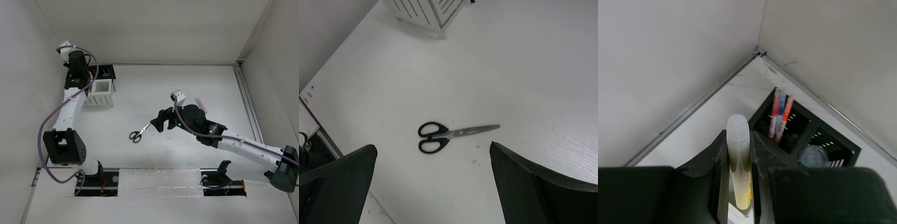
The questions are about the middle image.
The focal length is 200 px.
<question>Is the scissors @ [449, 135] at a distance of less than 0.32 metres from the tips of the gripper fingers?</question>
<answer>yep</answer>
